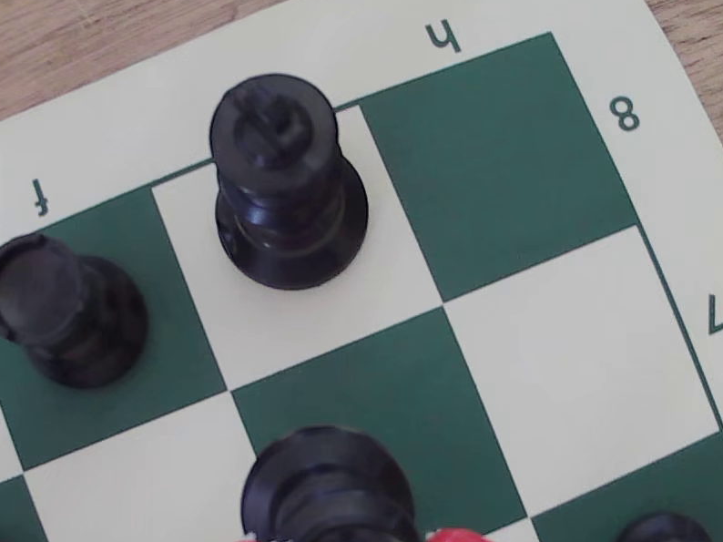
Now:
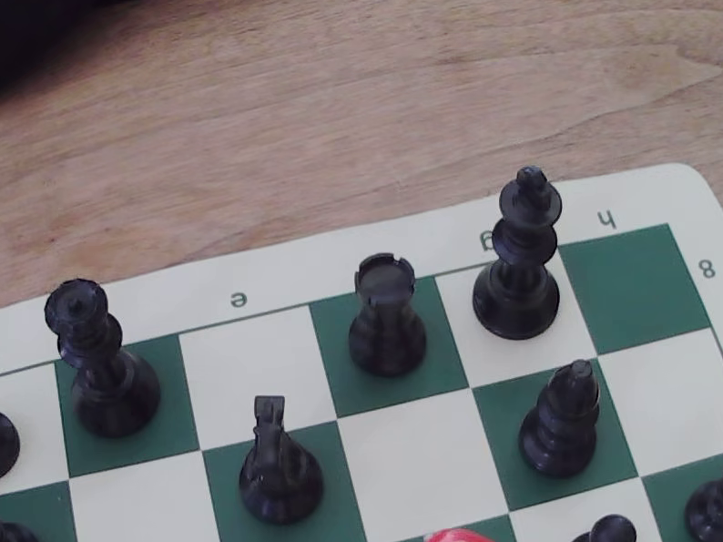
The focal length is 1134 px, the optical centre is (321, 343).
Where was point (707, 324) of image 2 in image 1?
[630, 220]
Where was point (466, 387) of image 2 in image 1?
[222, 391]
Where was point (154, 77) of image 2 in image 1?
out of view
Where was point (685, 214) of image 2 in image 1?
[577, 14]
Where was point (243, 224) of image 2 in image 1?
out of view
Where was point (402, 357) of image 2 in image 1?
[112, 359]
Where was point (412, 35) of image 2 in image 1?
out of view
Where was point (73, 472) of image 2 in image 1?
out of view
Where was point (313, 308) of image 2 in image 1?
out of view
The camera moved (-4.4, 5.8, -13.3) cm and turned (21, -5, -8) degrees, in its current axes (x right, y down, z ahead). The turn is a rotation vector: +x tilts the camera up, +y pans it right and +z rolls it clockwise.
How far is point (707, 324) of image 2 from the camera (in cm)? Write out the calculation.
Match in image 1: (630, 220)
Lens distortion: too large to triangulate
Depth ≈ 30.4 cm
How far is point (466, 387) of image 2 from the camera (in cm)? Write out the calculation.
Match in image 1: (222, 391)
Lens distortion: small
Corrected for the turn = (222, 391) rotated by (-21, 5, 8) degrees = (281, 823)
Shift in y = 823 - 387 = 436 px
Pixels from centre = 823 - 343 = 480 px
Depth = (focal length × move down - pixels from centre × move ahead) / shift = (1134 × 5.8 - 480 × (-13.3)) / 436 = (6577.2 - (-6384)) / 436 = 12961.2 / 436 = 29.7 cm
